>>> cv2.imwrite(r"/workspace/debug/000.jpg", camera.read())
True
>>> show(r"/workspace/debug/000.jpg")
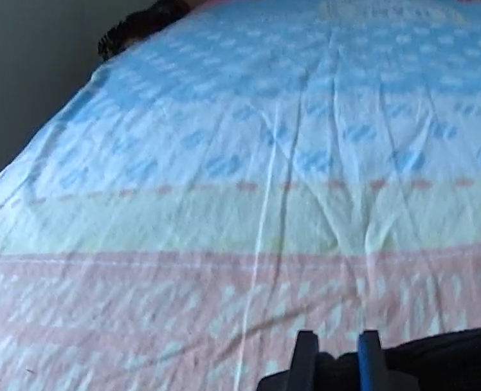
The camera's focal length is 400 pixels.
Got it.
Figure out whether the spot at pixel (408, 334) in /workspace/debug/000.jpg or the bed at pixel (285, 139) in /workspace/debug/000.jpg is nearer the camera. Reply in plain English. Between the bed at pixel (285, 139) in /workspace/debug/000.jpg and the spot at pixel (408, 334) in /workspace/debug/000.jpg, the one closer to the camera is the spot at pixel (408, 334) in /workspace/debug/000.jpg.
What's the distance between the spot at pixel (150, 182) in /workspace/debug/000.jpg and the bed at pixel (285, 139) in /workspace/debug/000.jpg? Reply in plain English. The direct distance between the spot at pixel (150, 182) in /workspace/debug/000.jpg and the bed at pixel (285, 139) in /workspace/debug/000.jpg works out to 117 mm.
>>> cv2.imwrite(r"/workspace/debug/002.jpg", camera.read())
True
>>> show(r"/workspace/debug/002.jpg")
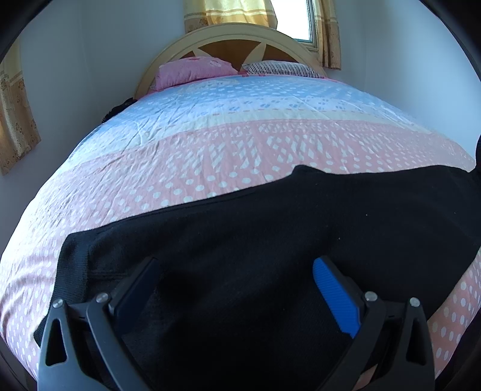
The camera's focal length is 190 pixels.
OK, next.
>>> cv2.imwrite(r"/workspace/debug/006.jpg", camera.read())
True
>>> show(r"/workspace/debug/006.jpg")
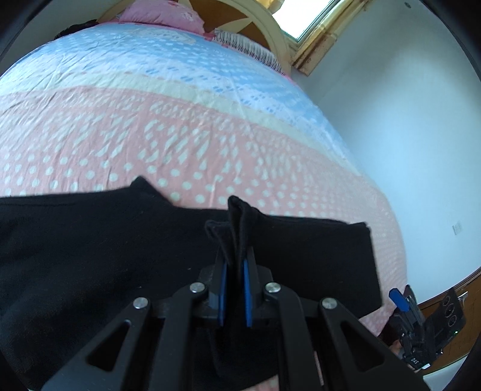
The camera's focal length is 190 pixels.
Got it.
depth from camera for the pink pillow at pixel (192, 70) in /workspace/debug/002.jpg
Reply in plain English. The z-distance from the camera to the pink pillow at pixel (192, 70) in /workspace/debug/002.jpg is 1000 mm.
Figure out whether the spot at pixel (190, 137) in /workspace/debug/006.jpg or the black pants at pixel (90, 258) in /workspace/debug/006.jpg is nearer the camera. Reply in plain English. Between the spot at pixel (190, 137) in /workspace/debug/006.jpg and the black pants at pixel (90, 258) in /workspace/debug/006.jpg, the nearer to the camera turns out to be the black pants at pixel (90, 258) in /workspace/debug/006.jpg.
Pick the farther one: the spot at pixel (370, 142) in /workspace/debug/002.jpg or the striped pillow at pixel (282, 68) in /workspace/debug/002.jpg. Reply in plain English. Depth comparison of the spot at pixel (370, 142) in /workspace/debug/002.jpg and the striped pillow at pixel (282, 68) in /workspace/debug/002.jpg: the farther is the striped pillow at pixel (282, 68) in /workspace/debug/002.jpg.
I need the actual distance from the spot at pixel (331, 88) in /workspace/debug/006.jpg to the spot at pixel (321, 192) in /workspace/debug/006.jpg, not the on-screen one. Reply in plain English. The segment joining the spot at pixel (331, 88) in /workspace/debug/006.jpg and the spot at pixel (321, 192) in /workspace/debug/006.jpg has a length of 2202 mm.
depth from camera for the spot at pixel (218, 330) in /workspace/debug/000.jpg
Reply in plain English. From where the picture was taken, the spot at pixel (218, 330) in /workspace/debug/000.jpg is about 190 mm away.
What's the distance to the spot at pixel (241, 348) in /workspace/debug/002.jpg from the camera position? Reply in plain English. In camera coordinates, the spot at pixel (241, 348) in /workspace/debug/002.jpg has a depth of 75 mm.
